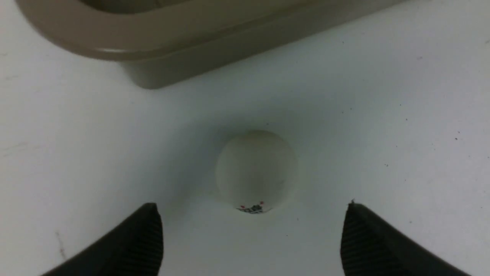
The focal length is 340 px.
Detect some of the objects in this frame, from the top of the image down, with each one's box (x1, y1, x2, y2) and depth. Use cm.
- brown plastic bin: [16, 0, 404, 89], 10.7 cm
- white ping pong ball: [215, 131, 298, 214], 15.8 cm

